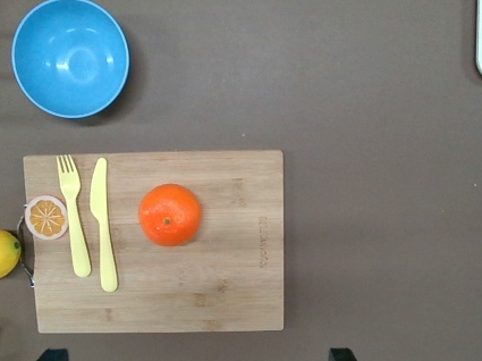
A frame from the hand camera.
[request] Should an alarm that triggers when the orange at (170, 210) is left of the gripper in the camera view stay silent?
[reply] no
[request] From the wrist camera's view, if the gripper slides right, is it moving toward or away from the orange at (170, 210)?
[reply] away from
